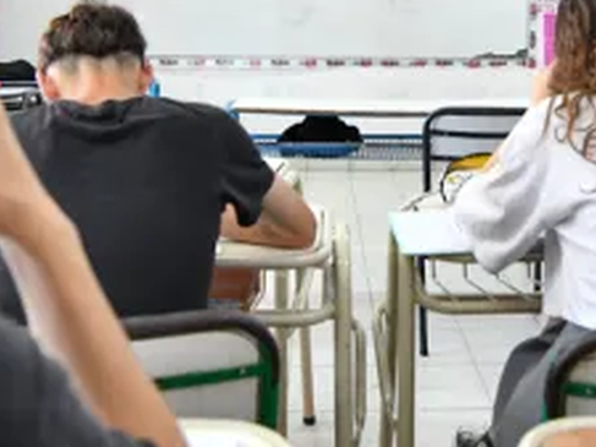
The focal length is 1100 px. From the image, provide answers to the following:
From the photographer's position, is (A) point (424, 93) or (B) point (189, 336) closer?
(B) point (189, 336)

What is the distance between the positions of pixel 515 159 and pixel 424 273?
2.90 ft

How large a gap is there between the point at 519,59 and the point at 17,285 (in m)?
6.77

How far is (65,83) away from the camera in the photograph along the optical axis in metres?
2.11

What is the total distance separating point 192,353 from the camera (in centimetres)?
134

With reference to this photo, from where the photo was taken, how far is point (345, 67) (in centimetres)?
726

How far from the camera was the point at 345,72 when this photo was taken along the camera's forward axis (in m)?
7.26

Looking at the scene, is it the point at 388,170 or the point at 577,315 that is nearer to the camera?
the point at 577,315

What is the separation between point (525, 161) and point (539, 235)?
0.14 m

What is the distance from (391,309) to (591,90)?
33.7 inches

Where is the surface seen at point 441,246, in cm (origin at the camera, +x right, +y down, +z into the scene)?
(27, 4, 205)

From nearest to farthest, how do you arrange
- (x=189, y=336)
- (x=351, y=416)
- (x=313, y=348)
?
(x=189, y=336)
(x=351, y=416)
(x=313, y=348)

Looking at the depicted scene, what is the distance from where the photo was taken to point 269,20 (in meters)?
7.18

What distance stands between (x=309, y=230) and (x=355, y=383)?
0.86m

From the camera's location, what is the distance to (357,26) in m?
7.20

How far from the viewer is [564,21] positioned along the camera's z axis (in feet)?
6.38

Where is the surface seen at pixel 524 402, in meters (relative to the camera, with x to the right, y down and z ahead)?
(0.34, 0.26, 1.66)

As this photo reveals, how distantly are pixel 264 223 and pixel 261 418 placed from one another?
2.73ft

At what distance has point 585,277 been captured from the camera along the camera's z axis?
182 cm

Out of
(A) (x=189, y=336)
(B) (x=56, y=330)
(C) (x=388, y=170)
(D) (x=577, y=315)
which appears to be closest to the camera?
(B) (x=56, y=330)

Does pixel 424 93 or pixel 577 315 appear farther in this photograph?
pixel 424 93

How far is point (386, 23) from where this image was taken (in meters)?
7.20

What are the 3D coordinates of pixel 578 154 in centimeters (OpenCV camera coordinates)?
(46, -11, 179)
